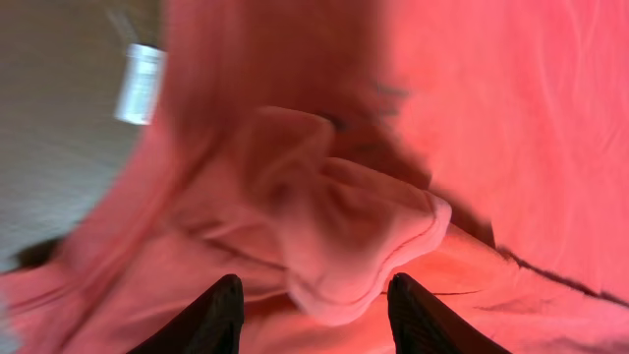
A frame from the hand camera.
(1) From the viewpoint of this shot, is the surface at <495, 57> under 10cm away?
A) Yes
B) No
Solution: B)
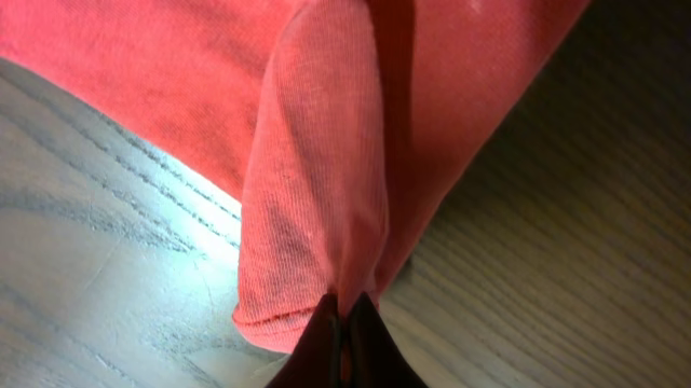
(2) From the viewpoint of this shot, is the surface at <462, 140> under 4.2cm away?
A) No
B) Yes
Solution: A)
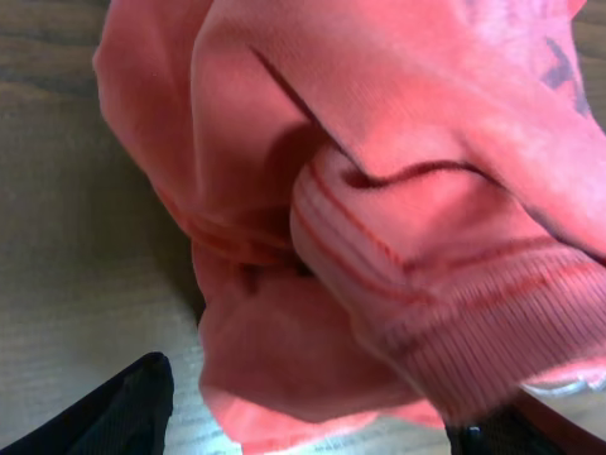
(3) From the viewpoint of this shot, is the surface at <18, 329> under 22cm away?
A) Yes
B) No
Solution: A)
